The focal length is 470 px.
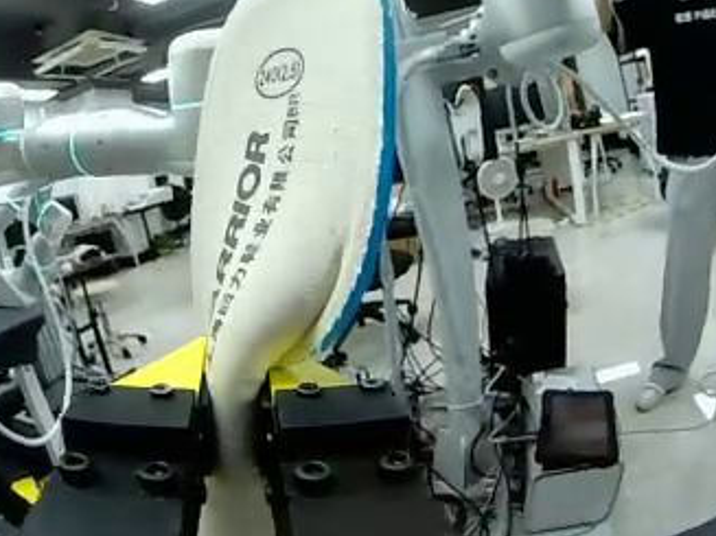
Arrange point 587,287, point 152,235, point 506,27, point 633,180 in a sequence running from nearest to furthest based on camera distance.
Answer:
1. point 506,27
2. point 587,287
3. point 633,180
4. point 152,235

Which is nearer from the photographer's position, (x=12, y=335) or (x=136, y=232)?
(x=12, y=335)

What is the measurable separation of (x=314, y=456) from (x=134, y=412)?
1.30 inches

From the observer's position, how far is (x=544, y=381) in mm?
1212

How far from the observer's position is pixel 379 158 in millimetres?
86

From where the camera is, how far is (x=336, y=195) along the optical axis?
0.089 metres

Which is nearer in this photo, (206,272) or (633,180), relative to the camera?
(206,272)

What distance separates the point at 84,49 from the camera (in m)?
3.803

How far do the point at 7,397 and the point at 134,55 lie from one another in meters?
4.478

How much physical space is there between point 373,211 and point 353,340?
2.413 m

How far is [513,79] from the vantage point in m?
0.755

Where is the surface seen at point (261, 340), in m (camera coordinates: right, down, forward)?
(-0.020, 0.015, 0.095)

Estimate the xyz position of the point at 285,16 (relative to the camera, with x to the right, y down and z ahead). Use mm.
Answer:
(-15, -58, 96)

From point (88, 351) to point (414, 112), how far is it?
7.893ft

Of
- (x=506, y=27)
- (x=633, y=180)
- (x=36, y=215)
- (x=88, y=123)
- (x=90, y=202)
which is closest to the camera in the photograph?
(x=506, y=27)

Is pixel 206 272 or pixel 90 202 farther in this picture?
pixel 90 202

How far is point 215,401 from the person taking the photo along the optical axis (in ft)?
0.314

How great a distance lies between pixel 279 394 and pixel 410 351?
2197 millimetres

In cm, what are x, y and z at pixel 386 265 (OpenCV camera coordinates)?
(6.8, -0.4, 109.9)

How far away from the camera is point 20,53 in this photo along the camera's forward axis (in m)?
3.639

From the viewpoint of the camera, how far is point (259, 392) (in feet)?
0.320

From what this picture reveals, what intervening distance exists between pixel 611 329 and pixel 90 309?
8.627ft

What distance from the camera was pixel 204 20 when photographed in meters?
4.339
